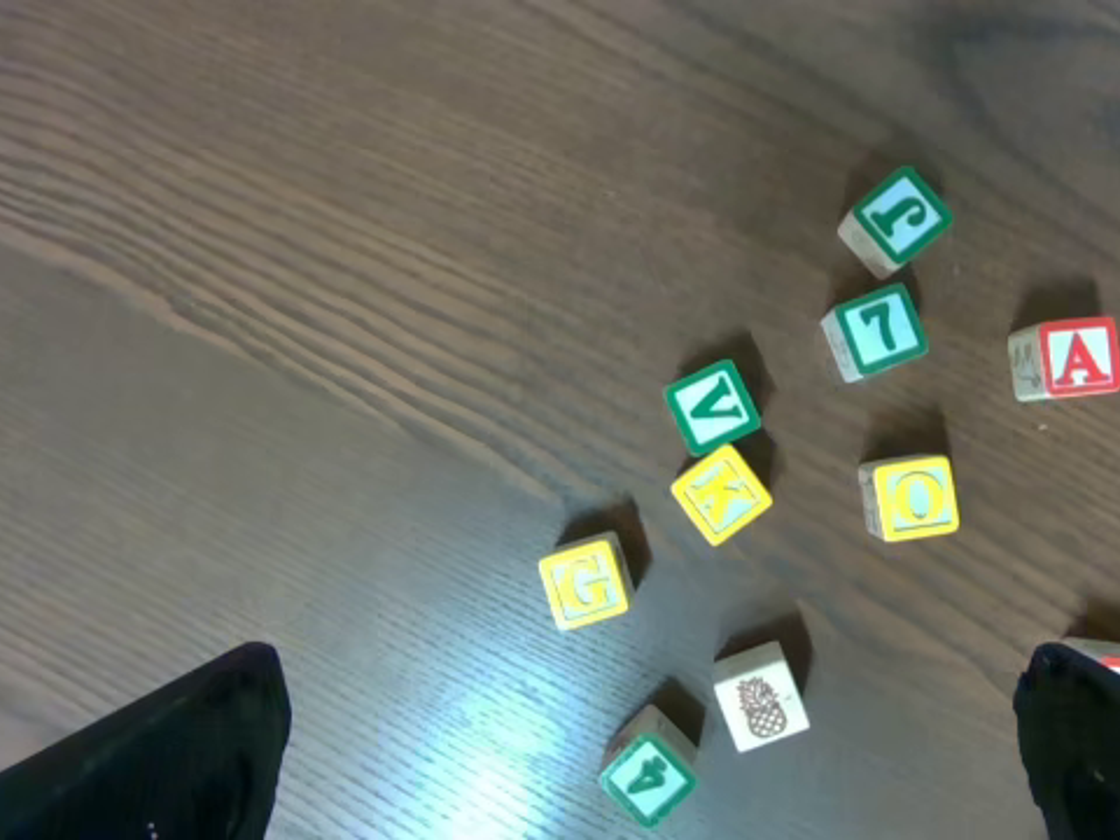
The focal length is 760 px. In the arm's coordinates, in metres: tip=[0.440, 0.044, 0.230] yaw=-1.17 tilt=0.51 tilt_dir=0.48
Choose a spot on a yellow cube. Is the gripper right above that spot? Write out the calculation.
Yellow cube: pixel (719, 491)
Where the gripper would land: (663, 526)
Error right in the picture ≈ 0.022 m
Error up in the picture ≈ 0.017 m
Picture right, in the arm's axes = (cos(yaw), sin(yaw)) = (cos(-1.17), sin(-1.17)) = (0.390, -0.921)
Picture up, in the arm's axes = (-sin(yaw), cos(yaw)) = (0.921, 0.390)
Move = error right × picture right + error up × picture up = 0.022 × (0.390, -0.921) + 0.017 × (0.921, 0.390) = (0.024, -0.014) m
Goal = tip + move = (0.440, 0.044) + (0.024, -0.014) = (0.464, 0.030) m
Length of the move = √(0.024² + (-0.014)²) = 0.028 m
Lined up (within 0.02 m)? 0.028 ≥ 0.02, so no
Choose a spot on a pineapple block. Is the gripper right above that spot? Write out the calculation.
Pineapple block: pixel (757, 689)
Where the gripper would land: (663, 526)
Error right in the picture ≈ 0.037 m
Error up in the picture ≈ -0.060 m
Picture right, in the arm's axes = (cos(yaw), sin(yaw)) = (cos(-1.17), sin(-1.17)) = (0.390, -0.921)
Picture up, in the arm's axes = (-sin(yaw), cos(yaw)) = (0.921, 0.390)
Move = error right × picture right + error up × picture up = 0.037 × (0.390, -0.921) + (-0.060) × (0.921, 0.390) = (-0.041, -0.057) m
Goal = tip + move = (0.440, 0.044) + (-0.041, -0.057) = (0.399, -0.013) m
Length of the move = √((-0.041)² + (-0.057)²) = 0.070 m
Lined up (within 0.02 m)? 0.070 ≥ 0.02, so no
